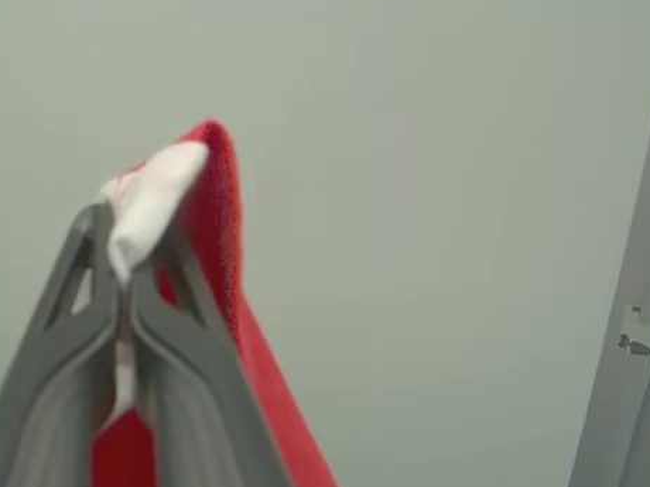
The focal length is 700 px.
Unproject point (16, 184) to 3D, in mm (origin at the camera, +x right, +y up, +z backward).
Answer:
(-375, 69, -815)

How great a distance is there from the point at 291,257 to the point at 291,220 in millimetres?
37

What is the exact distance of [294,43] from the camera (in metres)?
0.67

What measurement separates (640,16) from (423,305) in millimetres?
285

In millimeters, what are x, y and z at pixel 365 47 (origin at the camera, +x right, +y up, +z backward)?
(36, 175, -652)

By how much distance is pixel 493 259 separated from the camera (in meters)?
0.66

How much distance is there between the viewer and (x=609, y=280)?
2.109 feet

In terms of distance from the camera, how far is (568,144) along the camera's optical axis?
2.050 ft

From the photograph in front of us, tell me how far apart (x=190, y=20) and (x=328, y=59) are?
0.492 ft

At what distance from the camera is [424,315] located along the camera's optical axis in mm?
693

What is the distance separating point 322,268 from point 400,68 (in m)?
0.20

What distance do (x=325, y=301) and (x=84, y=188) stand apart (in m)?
0.30

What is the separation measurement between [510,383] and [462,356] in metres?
0.04

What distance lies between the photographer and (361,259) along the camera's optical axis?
2.291 feet

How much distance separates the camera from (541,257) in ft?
2.14

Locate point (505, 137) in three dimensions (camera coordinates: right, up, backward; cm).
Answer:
(14.1, 8.8, -63.7)

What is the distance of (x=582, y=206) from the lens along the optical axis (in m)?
0.63

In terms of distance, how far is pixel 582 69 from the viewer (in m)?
0.61
